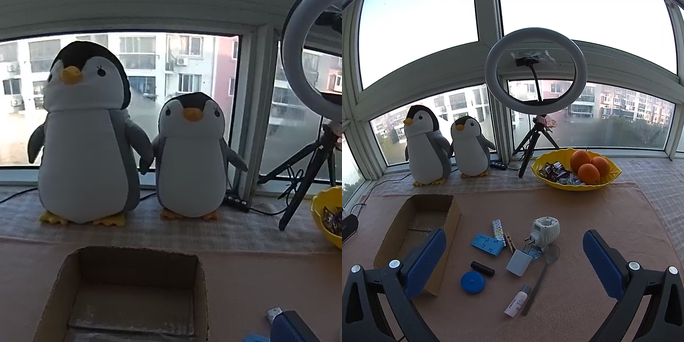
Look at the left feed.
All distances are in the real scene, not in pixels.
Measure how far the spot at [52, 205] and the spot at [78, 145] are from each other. 12.1 centimetres.
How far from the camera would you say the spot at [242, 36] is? 54.1 centimetres.
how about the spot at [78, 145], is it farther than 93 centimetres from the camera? No.
